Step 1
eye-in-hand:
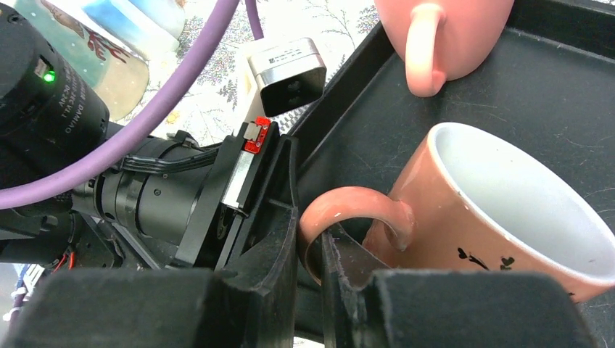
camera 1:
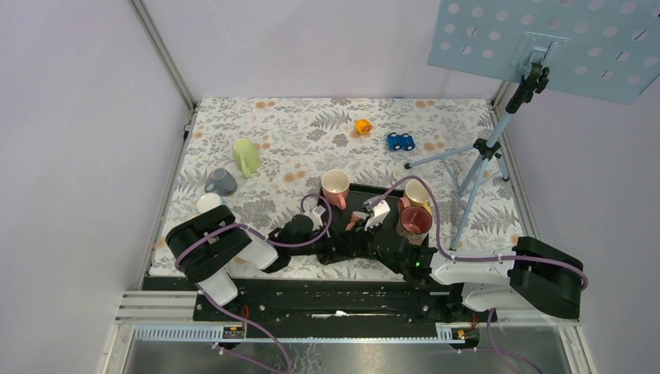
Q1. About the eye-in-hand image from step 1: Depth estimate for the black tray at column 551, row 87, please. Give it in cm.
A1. Approximately 20.3 cm.

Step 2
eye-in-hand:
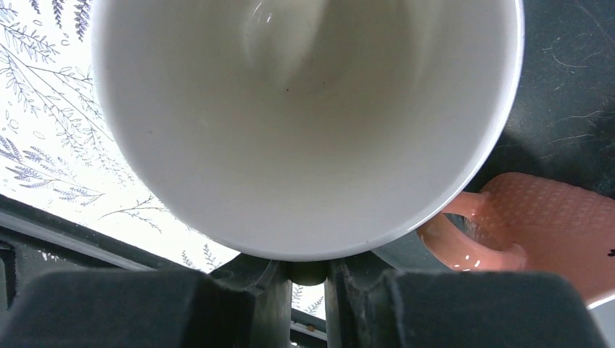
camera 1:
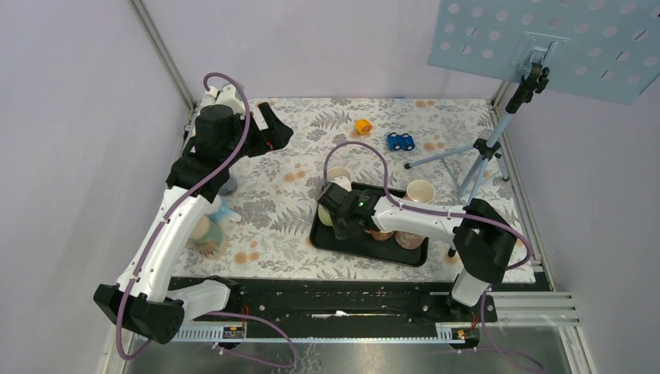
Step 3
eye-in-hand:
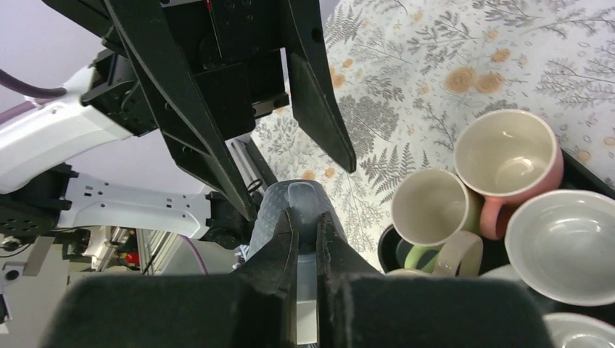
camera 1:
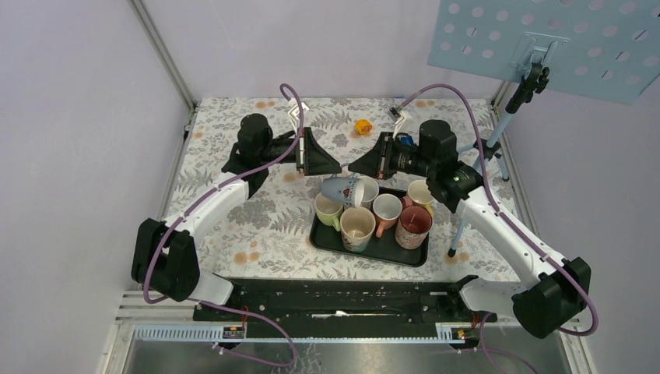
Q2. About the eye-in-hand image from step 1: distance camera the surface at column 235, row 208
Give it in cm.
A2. Approximately 15.3 cm.

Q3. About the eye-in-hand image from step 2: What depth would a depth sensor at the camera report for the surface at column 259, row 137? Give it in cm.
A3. Approximately 10.8 cm.

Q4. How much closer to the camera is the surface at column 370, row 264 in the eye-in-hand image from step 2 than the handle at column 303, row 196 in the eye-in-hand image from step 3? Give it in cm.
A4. 6.5 cm.

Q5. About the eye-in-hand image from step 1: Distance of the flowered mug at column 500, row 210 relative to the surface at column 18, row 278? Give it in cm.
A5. Approximately 52.1 cm.

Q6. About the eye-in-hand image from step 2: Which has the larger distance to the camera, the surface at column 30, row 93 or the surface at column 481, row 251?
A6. The surface at column 30, row 93.

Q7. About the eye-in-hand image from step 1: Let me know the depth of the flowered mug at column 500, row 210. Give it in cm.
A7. Approximately 13.1 cm.

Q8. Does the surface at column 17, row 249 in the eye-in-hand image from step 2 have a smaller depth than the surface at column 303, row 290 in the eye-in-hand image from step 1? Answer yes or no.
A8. No.

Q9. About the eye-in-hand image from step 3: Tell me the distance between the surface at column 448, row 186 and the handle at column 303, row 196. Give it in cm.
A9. Approximately 24.0 cm.

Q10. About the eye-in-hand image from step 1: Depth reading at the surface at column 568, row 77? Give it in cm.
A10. Approximately 20.1 cm.

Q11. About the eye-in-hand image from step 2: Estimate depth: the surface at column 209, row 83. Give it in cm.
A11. Approximately 10.4 cm.

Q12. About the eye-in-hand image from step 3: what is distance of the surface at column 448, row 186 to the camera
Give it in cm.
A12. Approximately 33.3 cm.

